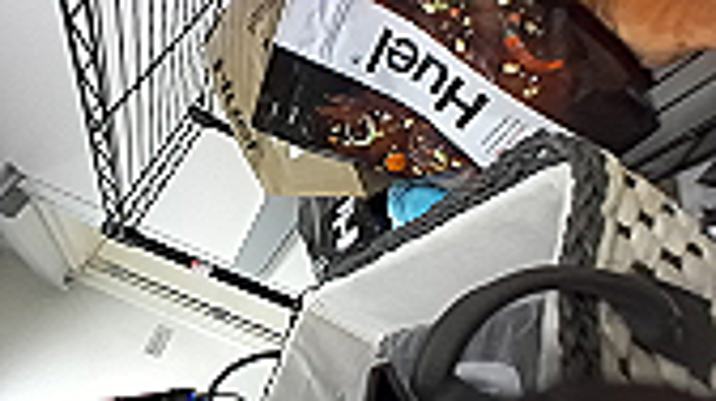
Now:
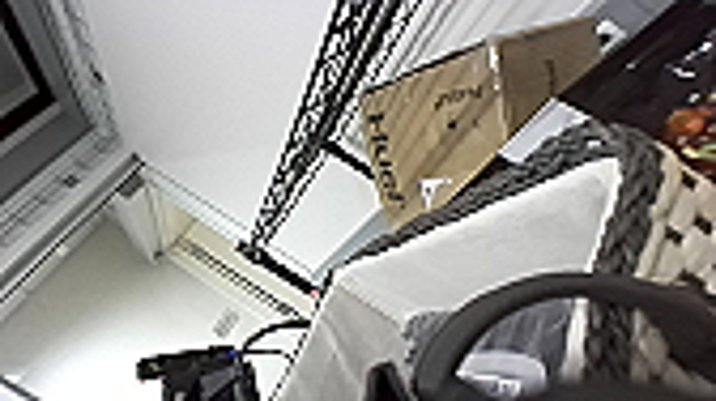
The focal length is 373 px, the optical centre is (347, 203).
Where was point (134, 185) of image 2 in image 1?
[18, 202]
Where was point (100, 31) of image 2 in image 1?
out of view
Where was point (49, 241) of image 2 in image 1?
out of view
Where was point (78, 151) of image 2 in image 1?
out of view
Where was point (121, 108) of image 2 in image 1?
out of view
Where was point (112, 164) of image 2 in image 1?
out of view
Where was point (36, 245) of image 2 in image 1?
out of view
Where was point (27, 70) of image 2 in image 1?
out of view
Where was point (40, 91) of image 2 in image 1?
out of view
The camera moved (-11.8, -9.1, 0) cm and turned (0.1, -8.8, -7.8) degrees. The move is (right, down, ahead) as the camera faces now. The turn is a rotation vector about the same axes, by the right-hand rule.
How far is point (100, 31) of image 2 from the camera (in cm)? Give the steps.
Match in image 1: out of view, so can't triangulate
Estimated depth ≈ 104.8 cm
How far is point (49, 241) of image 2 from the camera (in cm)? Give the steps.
Match in image 1: out of view, so can't triangulate
Estimated depth ≈ 136.6 cm
